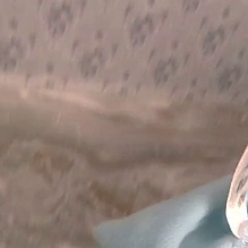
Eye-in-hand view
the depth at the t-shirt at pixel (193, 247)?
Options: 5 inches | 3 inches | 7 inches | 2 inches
3 inches
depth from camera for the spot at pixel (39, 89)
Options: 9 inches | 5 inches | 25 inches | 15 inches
25 inches
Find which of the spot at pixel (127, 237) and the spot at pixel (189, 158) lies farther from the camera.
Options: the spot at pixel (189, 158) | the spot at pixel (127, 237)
the spot at pixel (189, 158)
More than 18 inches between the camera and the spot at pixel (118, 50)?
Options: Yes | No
Yes
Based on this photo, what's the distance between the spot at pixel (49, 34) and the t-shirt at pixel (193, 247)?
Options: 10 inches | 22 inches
22 inches
